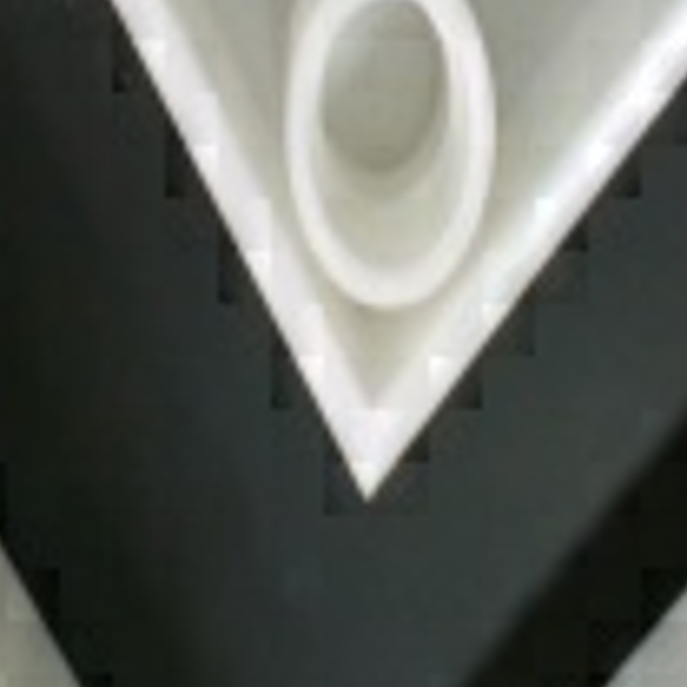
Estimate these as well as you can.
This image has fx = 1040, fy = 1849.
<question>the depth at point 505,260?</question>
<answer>about 16.6 cm</answer>
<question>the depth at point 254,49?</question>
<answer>about 18.3 cm</answer>
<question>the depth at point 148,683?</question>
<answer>about 20.9 cm</answer>
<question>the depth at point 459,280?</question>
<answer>about 16.8 cm</answer>
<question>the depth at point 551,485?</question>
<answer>about 20.7 cm</answer>
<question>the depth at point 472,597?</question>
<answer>about 21.1 cm</answer>
